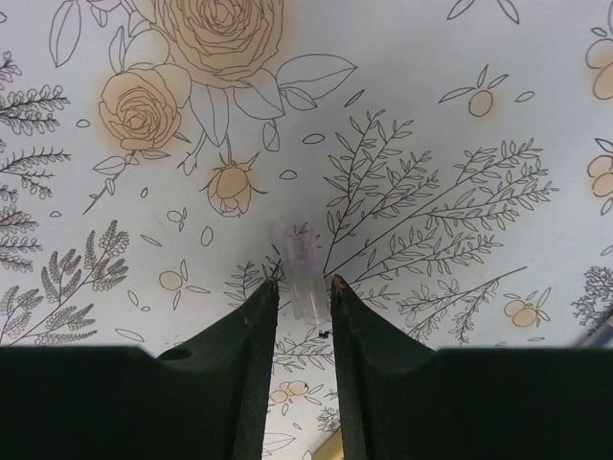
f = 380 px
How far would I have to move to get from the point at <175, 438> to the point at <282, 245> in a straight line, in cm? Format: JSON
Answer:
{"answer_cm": 10.1}
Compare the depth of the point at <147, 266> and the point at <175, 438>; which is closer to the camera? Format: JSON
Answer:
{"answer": "point at <175, 438>"}
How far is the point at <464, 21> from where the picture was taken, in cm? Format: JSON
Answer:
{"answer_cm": 11.5}
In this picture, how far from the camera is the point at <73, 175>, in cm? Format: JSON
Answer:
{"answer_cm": 13.4}
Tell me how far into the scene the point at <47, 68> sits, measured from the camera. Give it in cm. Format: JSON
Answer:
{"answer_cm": 12.0}
